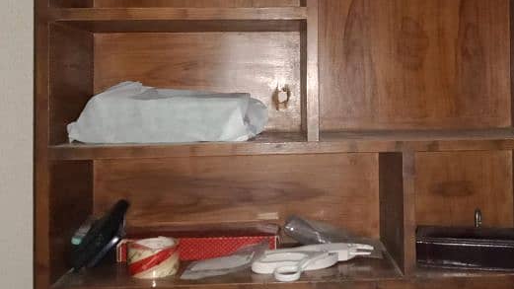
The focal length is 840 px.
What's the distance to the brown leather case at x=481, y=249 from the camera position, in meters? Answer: 1.391 m.
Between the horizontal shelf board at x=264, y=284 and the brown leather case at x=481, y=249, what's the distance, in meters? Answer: About 0.362 m, straight-line.
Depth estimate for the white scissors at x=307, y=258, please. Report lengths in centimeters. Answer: Roughly 138.8 cm from the viewpoint.
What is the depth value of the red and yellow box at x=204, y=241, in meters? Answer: I'd say 1.455 m.
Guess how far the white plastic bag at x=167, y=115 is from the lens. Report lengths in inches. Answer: About 53.7 in.
